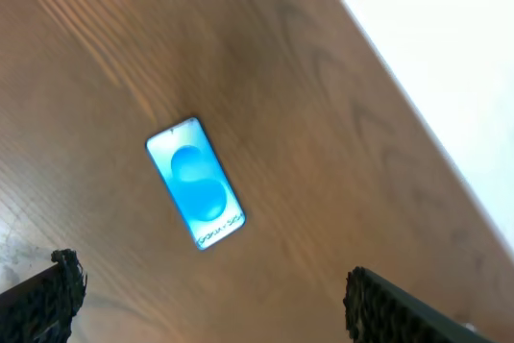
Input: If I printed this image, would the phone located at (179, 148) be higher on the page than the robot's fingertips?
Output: yes
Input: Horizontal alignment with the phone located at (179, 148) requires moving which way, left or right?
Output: left
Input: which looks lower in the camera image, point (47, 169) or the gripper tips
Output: the gripper tips
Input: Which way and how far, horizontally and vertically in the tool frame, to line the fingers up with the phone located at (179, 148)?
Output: left: 0.044 m; down: 0.071 m
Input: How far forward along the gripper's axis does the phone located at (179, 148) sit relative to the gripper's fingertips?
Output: about 0.292 m
